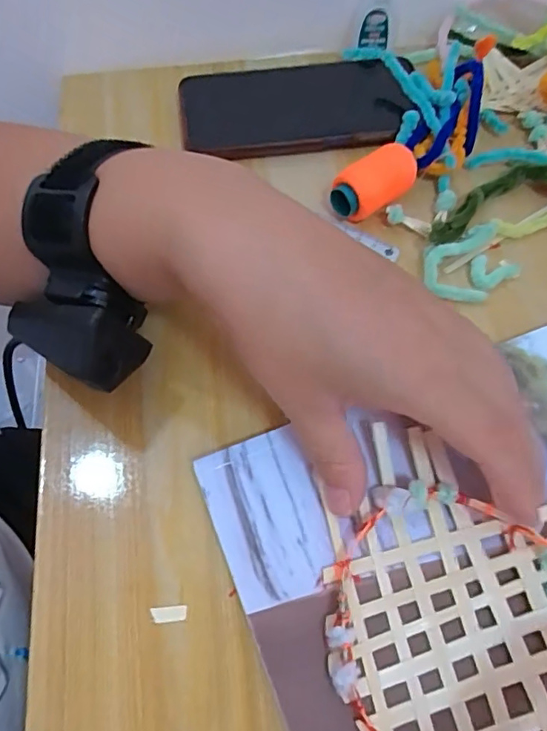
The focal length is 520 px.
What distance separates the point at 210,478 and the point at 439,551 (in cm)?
10.3

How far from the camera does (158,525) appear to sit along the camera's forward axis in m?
0.231

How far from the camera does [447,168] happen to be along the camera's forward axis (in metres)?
0.327

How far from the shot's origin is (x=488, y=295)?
11.52 inches

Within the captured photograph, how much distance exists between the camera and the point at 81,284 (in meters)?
0.234

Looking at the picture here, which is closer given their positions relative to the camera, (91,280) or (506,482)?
(506,482)

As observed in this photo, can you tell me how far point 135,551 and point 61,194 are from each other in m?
0.153

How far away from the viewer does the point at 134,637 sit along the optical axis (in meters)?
0.211

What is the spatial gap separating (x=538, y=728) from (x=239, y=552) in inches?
4.98

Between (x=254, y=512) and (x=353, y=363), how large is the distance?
0.287 ft

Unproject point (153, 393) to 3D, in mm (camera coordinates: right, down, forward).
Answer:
(-61, 14, 261)

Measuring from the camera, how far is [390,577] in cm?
21.8

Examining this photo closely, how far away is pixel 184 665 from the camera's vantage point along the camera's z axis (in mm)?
206

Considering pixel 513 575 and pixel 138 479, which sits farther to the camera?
pixel 138 479

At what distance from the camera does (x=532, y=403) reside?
10.03 inches

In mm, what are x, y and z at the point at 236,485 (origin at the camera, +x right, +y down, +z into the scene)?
(-17, 53, 232)

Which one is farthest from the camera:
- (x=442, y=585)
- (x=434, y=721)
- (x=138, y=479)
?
(x=138, y=479)

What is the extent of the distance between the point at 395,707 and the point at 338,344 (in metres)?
0.139

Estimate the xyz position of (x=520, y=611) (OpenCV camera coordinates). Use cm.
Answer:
(9.9, 9.9, 21.2)

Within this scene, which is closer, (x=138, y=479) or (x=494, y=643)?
(x=494, y=643)

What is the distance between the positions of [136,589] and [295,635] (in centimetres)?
6.9

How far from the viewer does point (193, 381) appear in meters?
0.266

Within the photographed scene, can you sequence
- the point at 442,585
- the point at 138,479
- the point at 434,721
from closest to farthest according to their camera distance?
the point at 434,721 < the point at 442,585 < the point at 138,479
